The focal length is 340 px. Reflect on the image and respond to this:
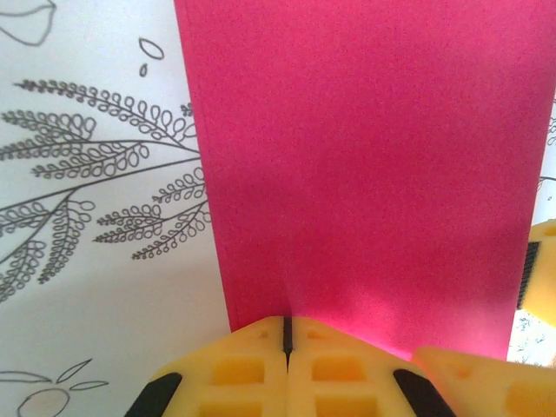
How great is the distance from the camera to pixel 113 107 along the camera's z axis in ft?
0.20

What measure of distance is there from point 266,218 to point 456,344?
4.28 inches

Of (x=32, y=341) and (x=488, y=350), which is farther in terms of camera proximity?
(x=488, y=350)

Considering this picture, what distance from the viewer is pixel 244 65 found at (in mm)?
69

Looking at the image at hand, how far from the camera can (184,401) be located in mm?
55

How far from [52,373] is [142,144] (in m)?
0.05

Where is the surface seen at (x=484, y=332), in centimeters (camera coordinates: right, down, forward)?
(8.8, 5.3, 14.5)

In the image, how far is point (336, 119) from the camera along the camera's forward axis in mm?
82

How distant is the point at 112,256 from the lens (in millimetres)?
67

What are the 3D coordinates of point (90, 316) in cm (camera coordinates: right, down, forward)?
(-3.9, 2.2, 6.8)

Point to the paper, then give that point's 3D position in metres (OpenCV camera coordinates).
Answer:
[365,166], at (0.022, -0.011, 0.090)

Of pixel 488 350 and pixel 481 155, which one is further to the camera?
pixel 488 350

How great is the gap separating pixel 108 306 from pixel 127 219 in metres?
0.02

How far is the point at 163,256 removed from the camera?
7.2 centimetres

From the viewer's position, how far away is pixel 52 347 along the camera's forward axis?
0.218 feet

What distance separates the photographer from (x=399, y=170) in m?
0.10

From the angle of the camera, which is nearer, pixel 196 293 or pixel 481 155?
pixel 196 293
